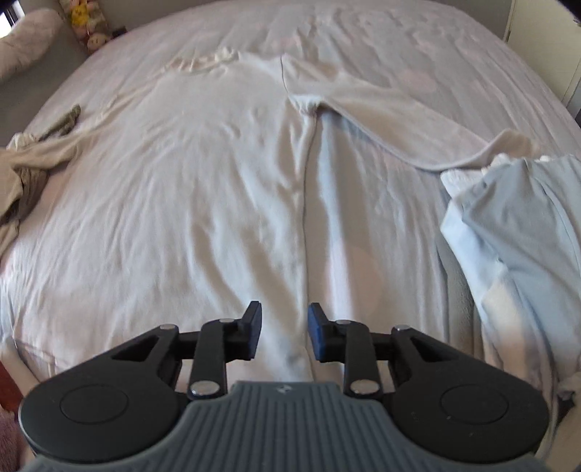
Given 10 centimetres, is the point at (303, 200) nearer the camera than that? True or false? False.
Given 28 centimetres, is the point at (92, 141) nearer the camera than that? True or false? False.
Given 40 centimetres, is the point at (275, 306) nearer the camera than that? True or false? True.
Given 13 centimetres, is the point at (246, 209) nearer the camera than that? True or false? False.
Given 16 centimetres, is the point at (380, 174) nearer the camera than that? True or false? False.
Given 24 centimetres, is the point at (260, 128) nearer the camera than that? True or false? False.
